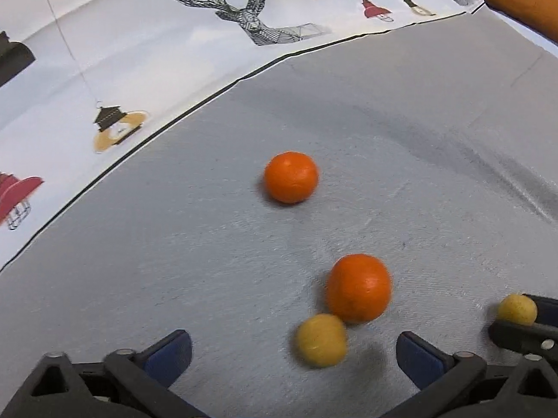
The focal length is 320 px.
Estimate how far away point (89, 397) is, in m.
0.061
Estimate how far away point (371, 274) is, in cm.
15.1
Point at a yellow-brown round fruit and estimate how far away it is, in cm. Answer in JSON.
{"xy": [320, 337], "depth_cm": 15.0}
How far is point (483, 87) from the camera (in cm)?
29.6
